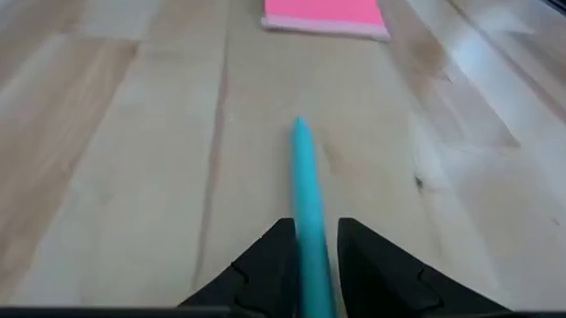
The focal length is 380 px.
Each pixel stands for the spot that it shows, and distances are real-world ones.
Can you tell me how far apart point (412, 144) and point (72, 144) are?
102mm

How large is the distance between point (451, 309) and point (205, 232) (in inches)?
2.27

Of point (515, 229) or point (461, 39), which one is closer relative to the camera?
point (515, 229)

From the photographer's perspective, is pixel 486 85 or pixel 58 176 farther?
pixel 486 85

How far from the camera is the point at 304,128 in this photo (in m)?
0.112

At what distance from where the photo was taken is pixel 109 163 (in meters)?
0.106

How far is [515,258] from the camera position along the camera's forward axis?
3.72 inches

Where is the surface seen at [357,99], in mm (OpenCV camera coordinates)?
(26, -21, 134)

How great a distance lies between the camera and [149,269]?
0.278ft

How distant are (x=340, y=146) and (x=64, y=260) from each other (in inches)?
3.05

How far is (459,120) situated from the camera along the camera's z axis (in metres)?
0.133

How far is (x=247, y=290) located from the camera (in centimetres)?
6.3

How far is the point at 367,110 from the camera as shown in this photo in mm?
131

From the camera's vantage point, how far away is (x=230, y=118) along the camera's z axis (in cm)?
12.6

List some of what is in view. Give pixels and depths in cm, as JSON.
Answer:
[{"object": "teal pen", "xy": [305, 197], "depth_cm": 9.4}]

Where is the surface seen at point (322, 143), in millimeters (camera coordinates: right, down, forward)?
(12, -5, 115)

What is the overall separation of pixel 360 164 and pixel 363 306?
0.043 meters

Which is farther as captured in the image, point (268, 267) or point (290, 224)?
point (290, 224)
